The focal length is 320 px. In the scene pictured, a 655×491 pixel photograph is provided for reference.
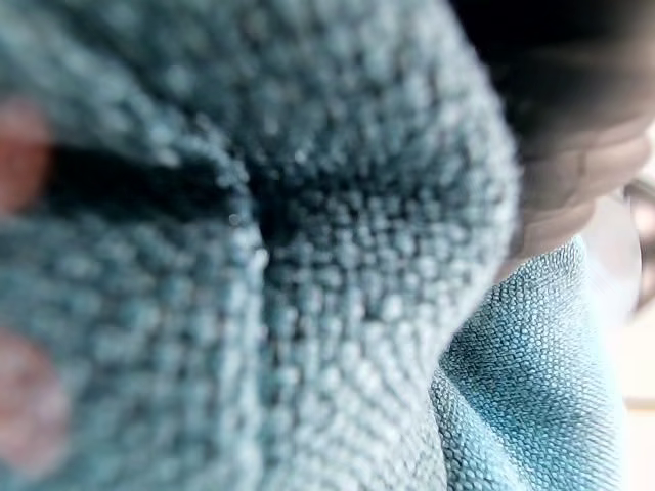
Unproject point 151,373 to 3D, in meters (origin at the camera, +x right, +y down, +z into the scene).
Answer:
(-0.024, 0.015, 0.043)

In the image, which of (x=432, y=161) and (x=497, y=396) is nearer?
(x=432, y=161)

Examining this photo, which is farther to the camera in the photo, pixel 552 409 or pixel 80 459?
pixel 552 409

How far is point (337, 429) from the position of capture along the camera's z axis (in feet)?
0.162

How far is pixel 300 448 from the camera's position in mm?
47

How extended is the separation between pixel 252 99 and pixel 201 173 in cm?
1.2

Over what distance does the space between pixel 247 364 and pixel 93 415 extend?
19 millimetres

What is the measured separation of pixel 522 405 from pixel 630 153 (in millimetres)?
60

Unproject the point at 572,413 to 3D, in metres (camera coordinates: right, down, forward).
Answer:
(0.057, 0.036, 0.077)

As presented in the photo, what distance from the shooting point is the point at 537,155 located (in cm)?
5.7

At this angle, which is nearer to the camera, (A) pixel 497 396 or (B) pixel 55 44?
(B) pixel 55 44

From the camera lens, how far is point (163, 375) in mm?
43

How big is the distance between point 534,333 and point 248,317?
0.074m

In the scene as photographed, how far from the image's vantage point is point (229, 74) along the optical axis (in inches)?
1.61

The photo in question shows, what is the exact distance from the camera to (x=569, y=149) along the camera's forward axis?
5.7 cm

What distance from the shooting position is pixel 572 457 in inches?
2.86

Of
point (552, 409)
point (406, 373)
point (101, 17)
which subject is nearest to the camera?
point (101, 17)

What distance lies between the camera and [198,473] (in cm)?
4.3

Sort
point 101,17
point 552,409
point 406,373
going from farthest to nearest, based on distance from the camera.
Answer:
point 552,409 → point 406,373 → point 101,17

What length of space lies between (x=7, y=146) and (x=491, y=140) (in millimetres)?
69

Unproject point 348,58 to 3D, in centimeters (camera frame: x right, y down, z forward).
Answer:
(0.2, -2.6, 4.0)

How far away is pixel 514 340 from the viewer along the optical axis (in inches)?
3.26
